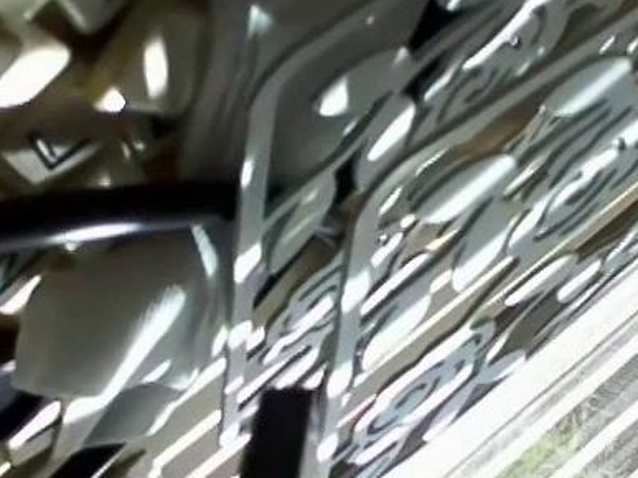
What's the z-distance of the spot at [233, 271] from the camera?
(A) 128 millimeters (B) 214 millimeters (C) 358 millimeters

B

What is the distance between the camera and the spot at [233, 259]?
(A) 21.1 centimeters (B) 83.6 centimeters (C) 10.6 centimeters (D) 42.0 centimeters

A

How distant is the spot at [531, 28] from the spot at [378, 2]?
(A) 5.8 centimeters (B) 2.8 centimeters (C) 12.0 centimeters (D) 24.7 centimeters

A

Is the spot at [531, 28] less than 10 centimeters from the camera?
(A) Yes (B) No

B

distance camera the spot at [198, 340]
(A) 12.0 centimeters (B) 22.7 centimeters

B

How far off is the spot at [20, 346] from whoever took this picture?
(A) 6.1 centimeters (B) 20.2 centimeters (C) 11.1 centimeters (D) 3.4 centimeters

B

